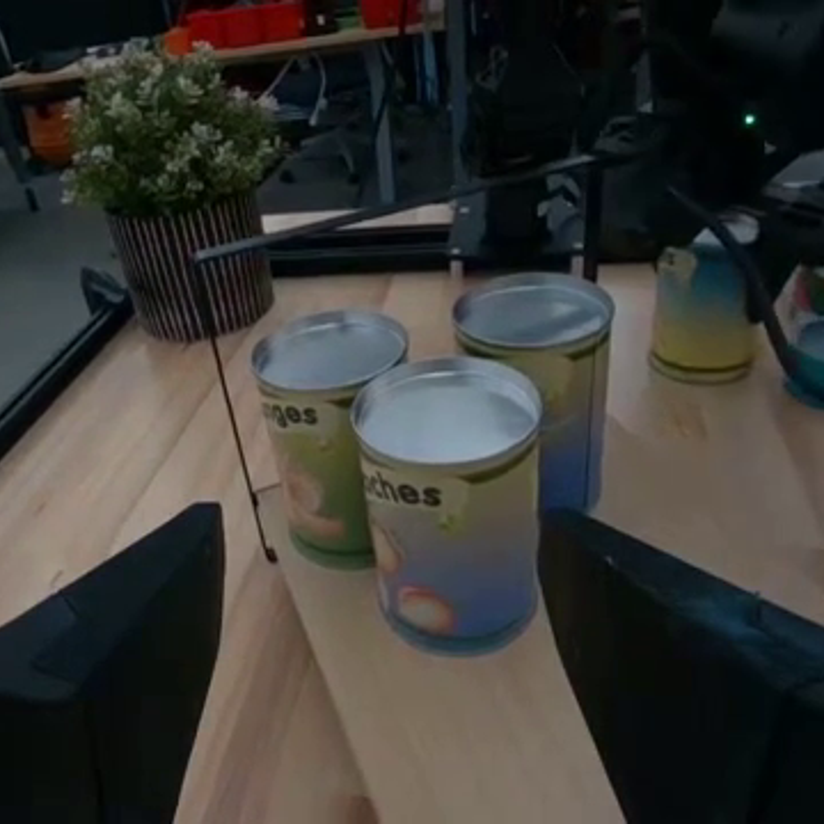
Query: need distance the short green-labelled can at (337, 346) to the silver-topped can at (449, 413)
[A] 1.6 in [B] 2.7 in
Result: [B] 2.7 in
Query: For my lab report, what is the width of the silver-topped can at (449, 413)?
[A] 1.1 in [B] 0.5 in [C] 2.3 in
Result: [C] 2.3 in
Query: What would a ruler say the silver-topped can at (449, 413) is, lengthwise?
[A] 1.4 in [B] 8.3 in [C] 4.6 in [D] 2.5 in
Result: [C] 4.6 in
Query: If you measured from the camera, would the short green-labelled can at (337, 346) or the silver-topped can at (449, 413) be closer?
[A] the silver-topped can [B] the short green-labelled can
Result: [A] the silver-topped can
